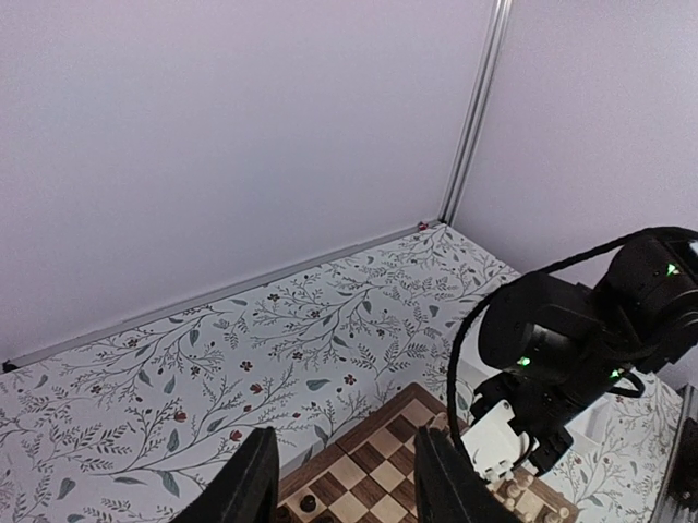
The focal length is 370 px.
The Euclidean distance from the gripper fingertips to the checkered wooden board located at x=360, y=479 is 314 mm.
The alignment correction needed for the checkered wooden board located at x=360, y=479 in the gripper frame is 15 mm right and 277 mm down.
